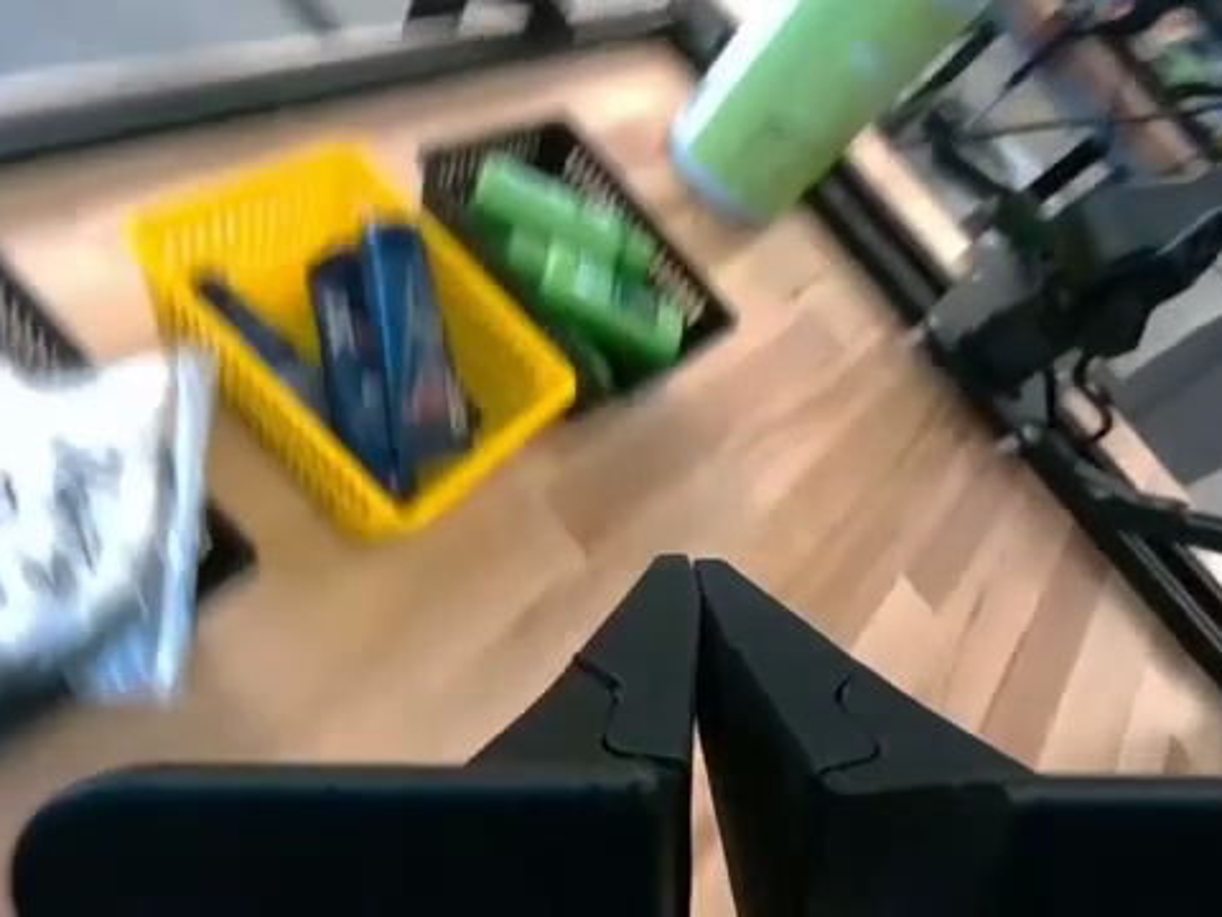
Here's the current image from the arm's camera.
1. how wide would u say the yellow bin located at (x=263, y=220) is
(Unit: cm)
I'd say 15.3 centimeters.
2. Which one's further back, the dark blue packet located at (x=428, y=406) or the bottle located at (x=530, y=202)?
The bottle is further away.
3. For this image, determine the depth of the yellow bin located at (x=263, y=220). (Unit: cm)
It's roughly 33.9 centimeters from the lens.
